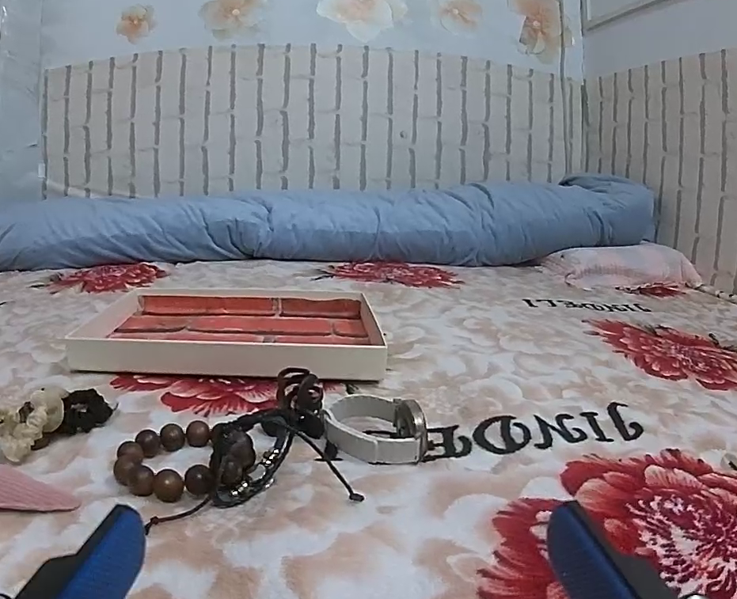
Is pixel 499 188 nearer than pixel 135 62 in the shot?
Yes

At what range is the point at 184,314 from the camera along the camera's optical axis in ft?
2.12

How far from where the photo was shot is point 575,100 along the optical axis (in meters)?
1.54

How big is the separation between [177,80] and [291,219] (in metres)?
0.71

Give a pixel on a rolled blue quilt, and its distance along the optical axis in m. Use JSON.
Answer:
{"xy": [287, 231], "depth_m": 1.080}

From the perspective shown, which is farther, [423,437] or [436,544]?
[423,437]

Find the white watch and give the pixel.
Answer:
[378, 429]

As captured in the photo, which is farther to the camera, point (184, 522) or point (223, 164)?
point (223, 164)

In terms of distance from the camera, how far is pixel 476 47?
1458 mm

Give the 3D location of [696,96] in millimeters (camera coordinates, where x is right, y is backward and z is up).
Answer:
(863, -997, 565)

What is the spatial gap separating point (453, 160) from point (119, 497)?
147.2 centimetres

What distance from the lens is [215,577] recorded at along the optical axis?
0.19 m

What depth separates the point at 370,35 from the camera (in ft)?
4.61

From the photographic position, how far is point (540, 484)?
0.29 metres

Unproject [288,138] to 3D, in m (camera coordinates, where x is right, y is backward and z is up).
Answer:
(-0.241, -1.449, 0.504)

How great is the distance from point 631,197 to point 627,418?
94.8 cm

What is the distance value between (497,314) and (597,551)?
2.158 feet

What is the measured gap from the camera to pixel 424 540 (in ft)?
0.77

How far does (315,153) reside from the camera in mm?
1472
